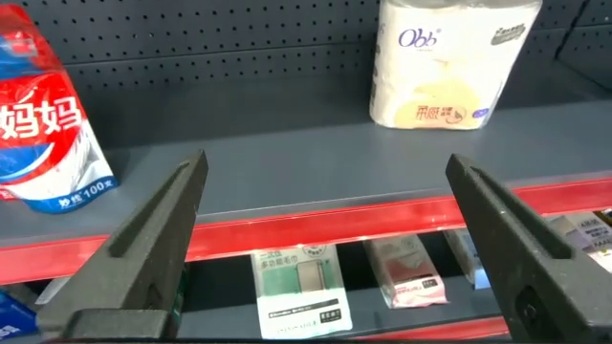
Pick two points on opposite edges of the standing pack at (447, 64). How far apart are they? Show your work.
True size ~ 15.3 cm
Edges: (374, 64), (513, 64)
Apparent size = 513 - 374 = 139 px
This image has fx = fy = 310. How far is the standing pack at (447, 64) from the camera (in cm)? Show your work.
Distance = focal length * true size / apparent size = 310 * 15.3 / 139 = 34.1 cm
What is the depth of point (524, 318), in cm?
8.0
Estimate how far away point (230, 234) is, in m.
0.321
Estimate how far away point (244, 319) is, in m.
0.643
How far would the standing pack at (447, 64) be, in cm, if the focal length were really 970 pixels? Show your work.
Distance = focal length * true size / apparent size = 970 * 15.3 / 139 = 106.8 cm
